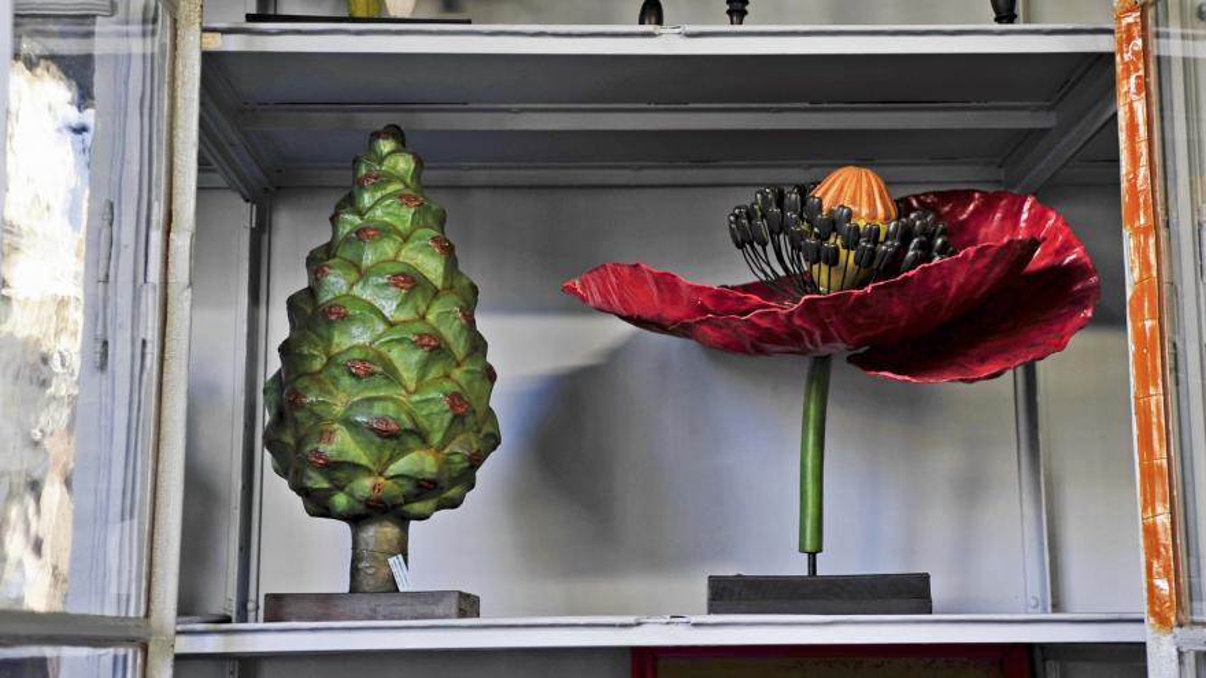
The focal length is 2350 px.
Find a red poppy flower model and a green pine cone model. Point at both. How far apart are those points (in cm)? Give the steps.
Red poppy flower model: at (875, 291), depth ≈ 187.2 cm
Green pine cone model: at (380, 369), depth ≈ 191.6 cm
Difference across the image ≈ 40.4 cm
Depth difference = 191.6 - 187.2 = 4.4 cm
Straight-line distance = sqrt(difference across the image^2 + depth difference^2) = sqrt(40.4^2 + 4.4^2) = 40.6 cm
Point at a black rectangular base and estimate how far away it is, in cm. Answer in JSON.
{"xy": [820, 595], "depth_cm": 192.8}
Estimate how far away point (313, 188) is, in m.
2.276
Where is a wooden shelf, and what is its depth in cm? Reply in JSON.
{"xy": [669, 629], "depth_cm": 183.9}
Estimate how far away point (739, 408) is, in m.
2.248
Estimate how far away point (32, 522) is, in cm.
156.6
